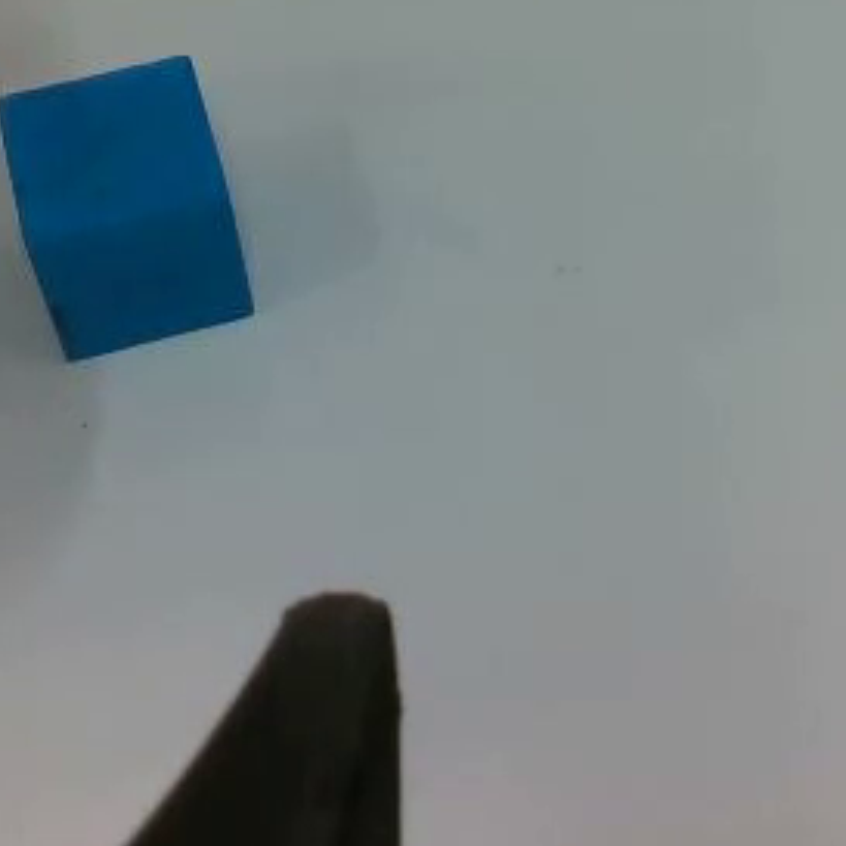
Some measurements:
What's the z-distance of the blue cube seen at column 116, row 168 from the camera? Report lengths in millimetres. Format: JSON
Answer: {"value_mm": 449}
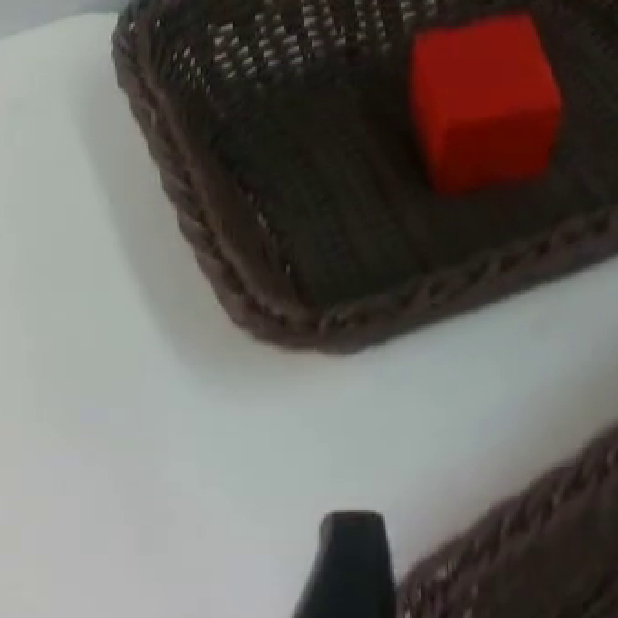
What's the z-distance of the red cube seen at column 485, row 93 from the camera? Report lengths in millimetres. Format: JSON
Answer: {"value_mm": 446}
